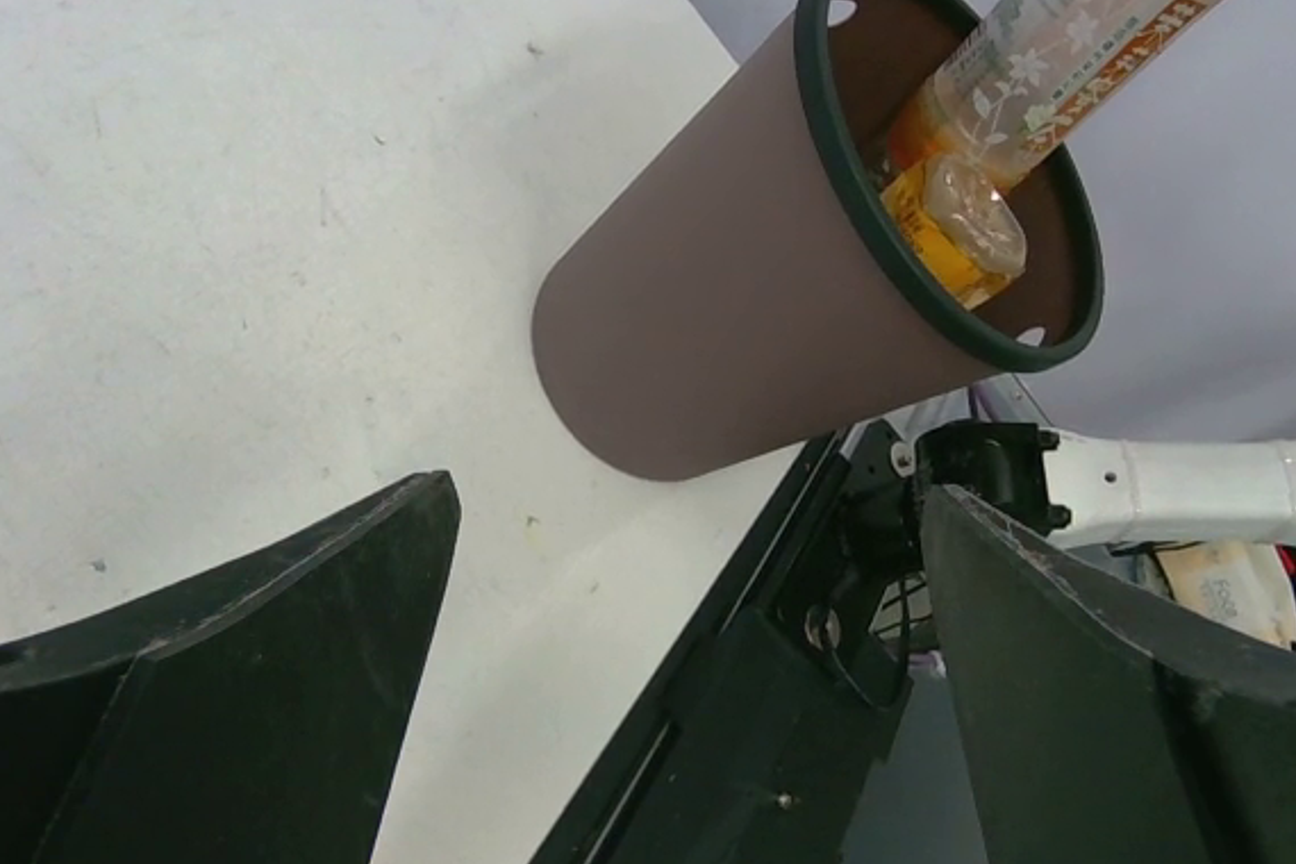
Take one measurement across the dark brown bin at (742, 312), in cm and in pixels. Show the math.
True span ≈ 16.5 cm
Edge pixels: (675, 137), (957, 387)
Span in pixels = sqrt((957 - 675)^2 + (387 - 137)^2) = 377 px
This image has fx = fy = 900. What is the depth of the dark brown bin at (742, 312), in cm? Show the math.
Depth = focal length * true span / span in pixels = 900 * 16.5 / 377 = 39.4 cm
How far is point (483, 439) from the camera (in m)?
0.463
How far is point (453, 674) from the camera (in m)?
0.413
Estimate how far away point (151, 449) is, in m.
0.365
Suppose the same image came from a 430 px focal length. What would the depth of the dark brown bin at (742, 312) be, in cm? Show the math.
Depth = focal length * true span / span in pixels = 430 * 16.5 / 377 = 18.8 cm
